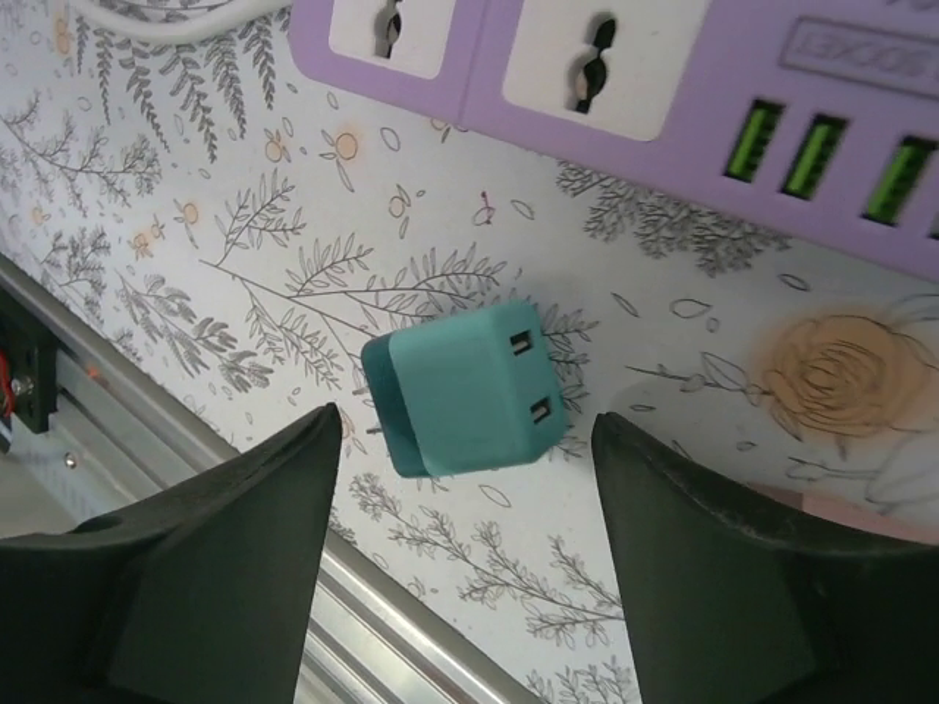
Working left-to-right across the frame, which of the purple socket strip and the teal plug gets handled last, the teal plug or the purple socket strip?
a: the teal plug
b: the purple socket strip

b

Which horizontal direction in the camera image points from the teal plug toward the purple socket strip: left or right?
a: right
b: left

a

